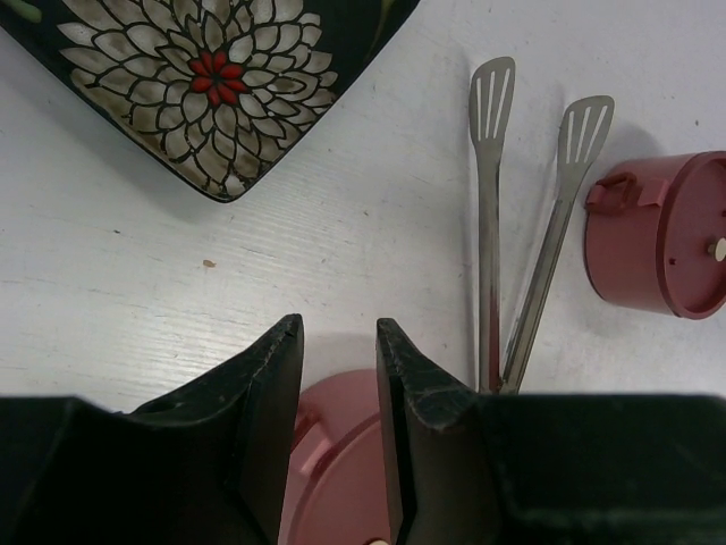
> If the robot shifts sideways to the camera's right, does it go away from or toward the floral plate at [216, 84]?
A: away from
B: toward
A: away from
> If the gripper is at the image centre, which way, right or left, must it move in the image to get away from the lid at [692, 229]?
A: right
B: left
B: left
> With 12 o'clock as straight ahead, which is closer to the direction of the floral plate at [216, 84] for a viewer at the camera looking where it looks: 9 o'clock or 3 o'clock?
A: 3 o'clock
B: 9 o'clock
B: 9 o'clock
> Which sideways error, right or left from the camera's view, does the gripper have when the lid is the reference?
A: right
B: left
B: left
